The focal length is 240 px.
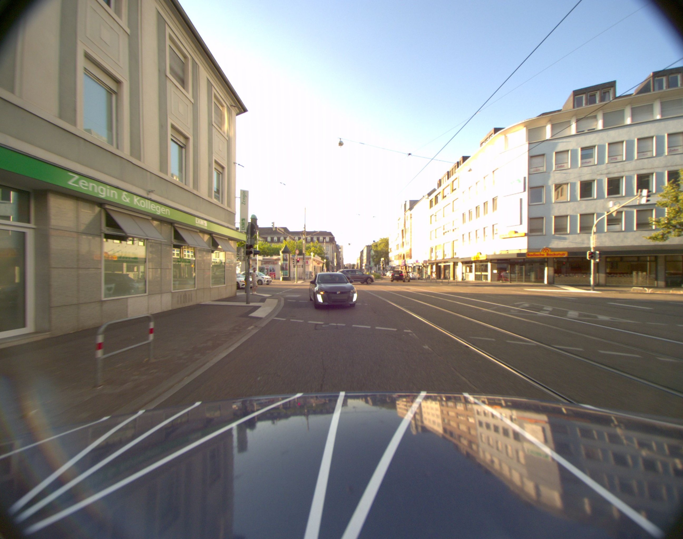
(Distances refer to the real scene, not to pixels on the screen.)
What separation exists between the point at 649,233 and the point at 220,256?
110ft

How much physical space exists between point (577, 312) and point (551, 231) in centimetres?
1855

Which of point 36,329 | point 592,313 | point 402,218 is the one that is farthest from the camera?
point 402,218

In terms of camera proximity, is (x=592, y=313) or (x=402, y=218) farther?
(x=402, y=218)

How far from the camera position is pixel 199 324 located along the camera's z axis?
732cm

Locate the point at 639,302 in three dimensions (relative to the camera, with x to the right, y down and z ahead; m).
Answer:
(15.19, 1.54, 12.28)

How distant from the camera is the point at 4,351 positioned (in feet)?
15.0

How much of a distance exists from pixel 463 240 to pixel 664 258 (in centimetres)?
1807

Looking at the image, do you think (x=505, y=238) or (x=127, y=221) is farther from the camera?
(x=505, y=238)

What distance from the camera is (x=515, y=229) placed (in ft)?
81.0

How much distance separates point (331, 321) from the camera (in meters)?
7.83

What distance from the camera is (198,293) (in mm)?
10560

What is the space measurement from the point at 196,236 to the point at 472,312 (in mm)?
11601

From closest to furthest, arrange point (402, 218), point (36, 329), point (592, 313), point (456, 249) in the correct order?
point (36, 329), point (592, 313), point (456, 249), point (402, 218)

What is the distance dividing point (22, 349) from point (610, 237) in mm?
34825

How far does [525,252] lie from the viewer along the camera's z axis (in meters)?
24.1

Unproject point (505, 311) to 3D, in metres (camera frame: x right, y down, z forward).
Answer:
(6.38, 1.53, 9.42)

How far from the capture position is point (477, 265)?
102 ft

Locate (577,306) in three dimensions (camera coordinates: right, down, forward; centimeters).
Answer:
(1058, 156, 1080)

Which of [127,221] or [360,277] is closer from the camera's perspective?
[127,221]

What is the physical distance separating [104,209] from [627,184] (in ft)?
114

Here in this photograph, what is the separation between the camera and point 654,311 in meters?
9.74

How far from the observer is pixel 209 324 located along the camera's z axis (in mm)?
7358
